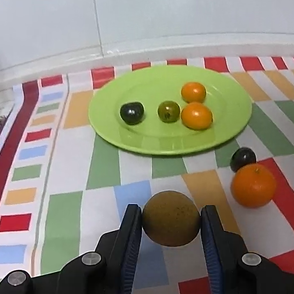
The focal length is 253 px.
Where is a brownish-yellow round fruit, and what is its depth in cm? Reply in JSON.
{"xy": [171, 218], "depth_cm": 11.0}
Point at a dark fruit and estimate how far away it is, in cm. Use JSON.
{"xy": [242, 157], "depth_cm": 24.5}
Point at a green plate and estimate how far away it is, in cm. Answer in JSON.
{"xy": [226, 132], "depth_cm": 28.1}
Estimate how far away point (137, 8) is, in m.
0.381
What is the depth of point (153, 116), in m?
0.330
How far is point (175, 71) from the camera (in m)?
0.403
